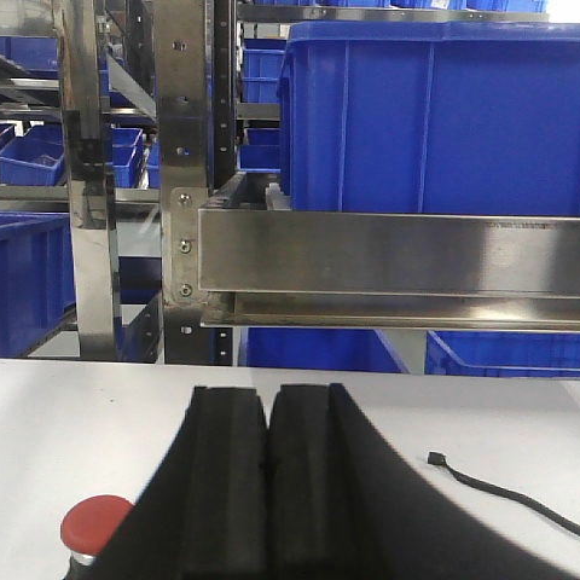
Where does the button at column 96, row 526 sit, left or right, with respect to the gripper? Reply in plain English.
To reach the button at column 96, row 526, the hand has to go left.
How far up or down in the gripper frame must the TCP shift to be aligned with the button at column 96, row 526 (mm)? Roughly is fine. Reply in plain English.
Measured in the wrist cam image, the button at column 96, row 526's vertical distance from the end effector's aim line is 153 millimeters down.
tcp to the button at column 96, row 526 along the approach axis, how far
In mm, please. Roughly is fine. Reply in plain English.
In the pointing direction, the distance still to close between the jaws and the button at column 96, row 526 is 130 millimeters.
